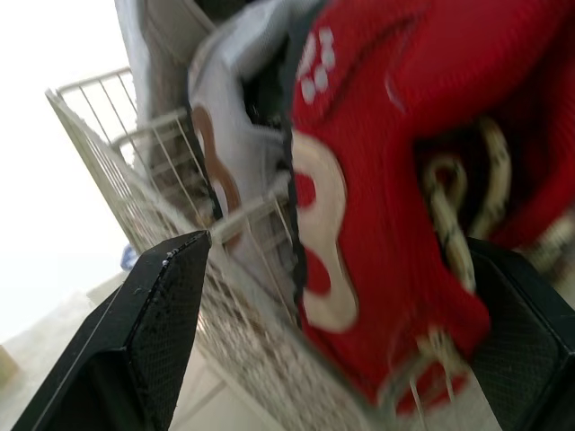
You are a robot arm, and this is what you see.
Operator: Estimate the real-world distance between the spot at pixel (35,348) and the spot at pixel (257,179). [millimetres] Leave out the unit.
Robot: 428
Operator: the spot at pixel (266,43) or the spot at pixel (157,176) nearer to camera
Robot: spot at pixel (266,43)
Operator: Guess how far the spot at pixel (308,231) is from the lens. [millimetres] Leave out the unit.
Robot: 96
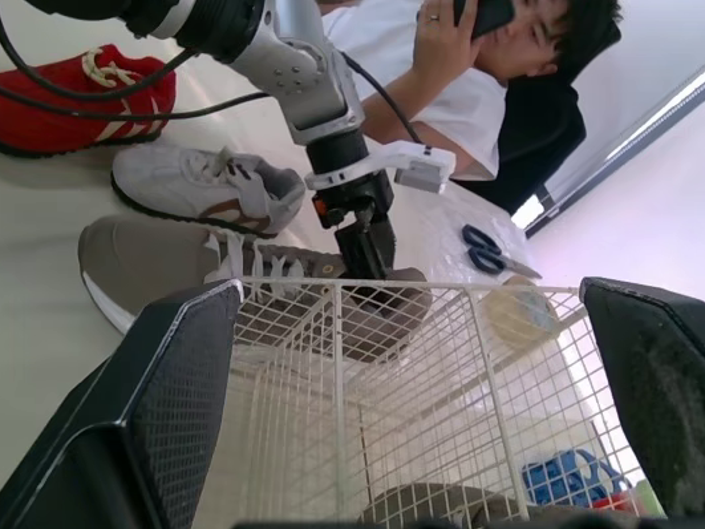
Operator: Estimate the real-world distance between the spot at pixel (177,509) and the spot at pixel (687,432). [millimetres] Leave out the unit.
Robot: 70
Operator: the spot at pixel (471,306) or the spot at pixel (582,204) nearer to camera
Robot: spot at pixel (471,306)
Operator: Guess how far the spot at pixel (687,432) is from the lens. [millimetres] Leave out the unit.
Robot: 66
